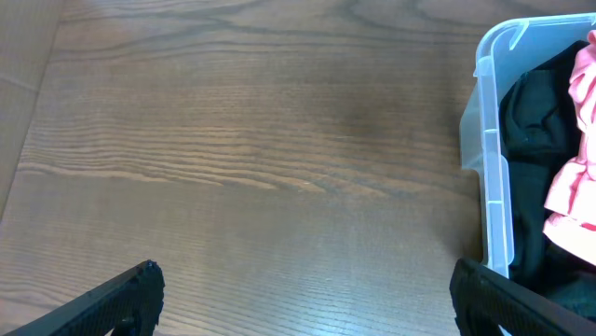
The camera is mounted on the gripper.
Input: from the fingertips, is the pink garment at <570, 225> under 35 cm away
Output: yes
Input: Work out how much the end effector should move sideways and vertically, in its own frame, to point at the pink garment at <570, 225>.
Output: 20.6 cm to the right, then 6.6 cm down
